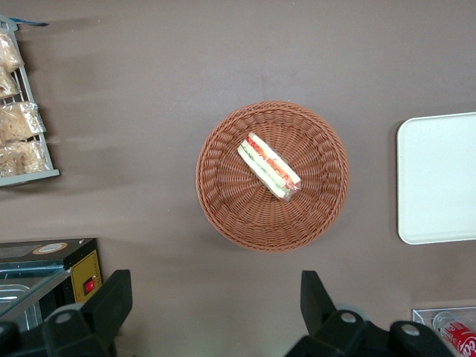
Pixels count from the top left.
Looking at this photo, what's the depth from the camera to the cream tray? approx. 23.3 inches
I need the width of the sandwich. approx. 2.1 inches
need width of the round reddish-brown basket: approx. 11.4 inches
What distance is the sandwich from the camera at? approx. 19.9 inches
